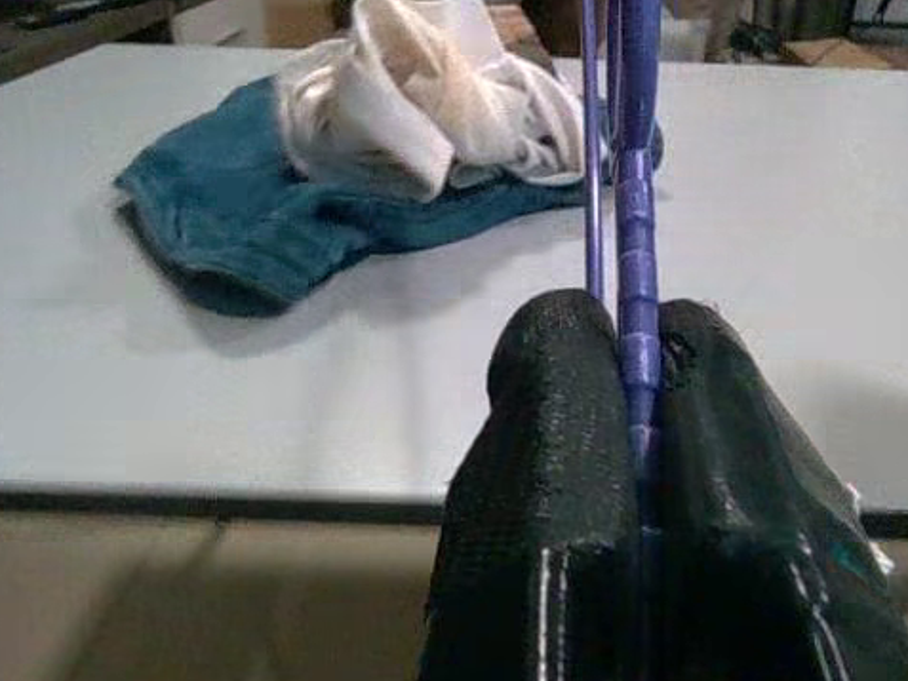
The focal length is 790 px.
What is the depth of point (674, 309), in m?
0.089
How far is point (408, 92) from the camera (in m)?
0.376
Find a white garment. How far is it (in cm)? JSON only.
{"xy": [402, 107], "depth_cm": 37.0}
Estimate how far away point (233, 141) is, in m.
0.479
